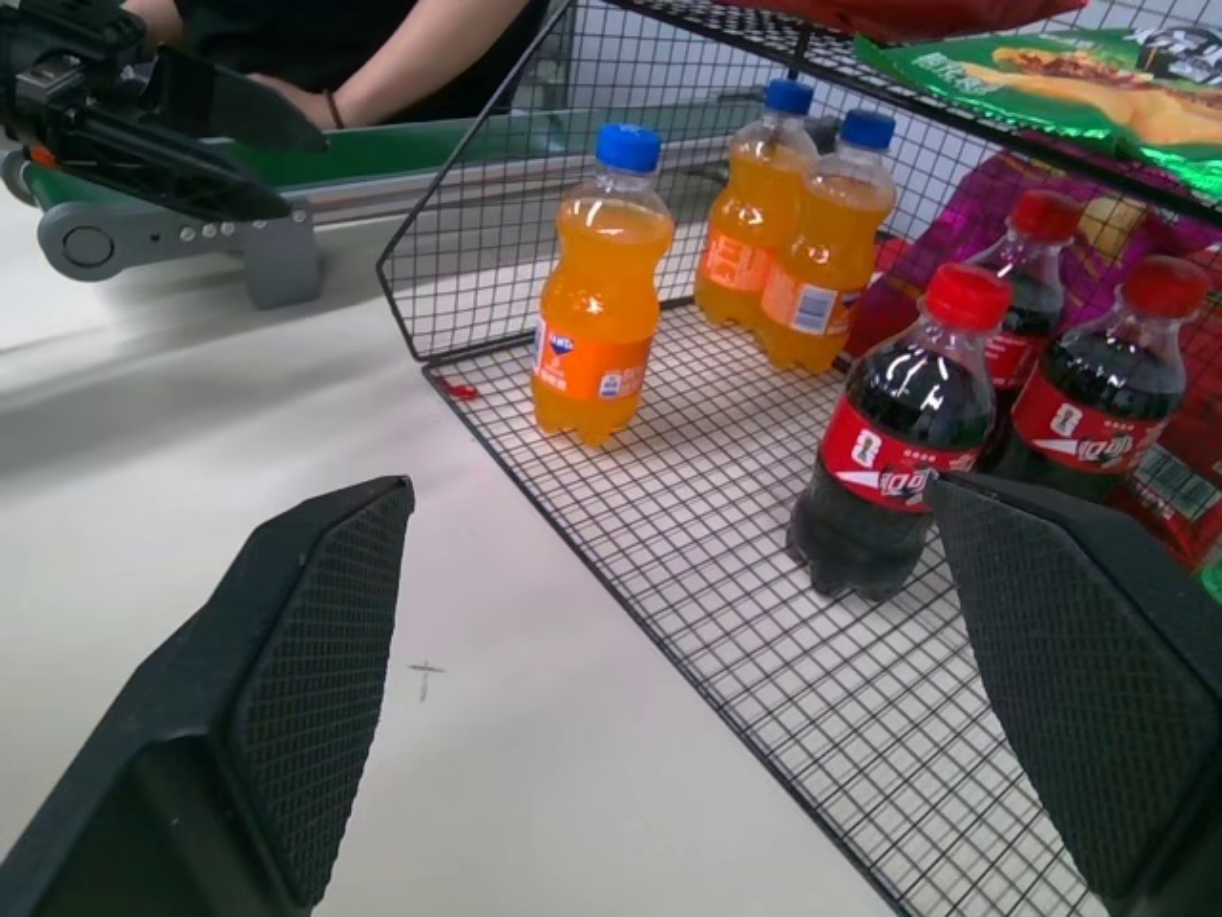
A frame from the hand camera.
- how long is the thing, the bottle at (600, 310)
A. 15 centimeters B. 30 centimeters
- A
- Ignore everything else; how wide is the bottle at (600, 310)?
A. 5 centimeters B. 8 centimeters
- A
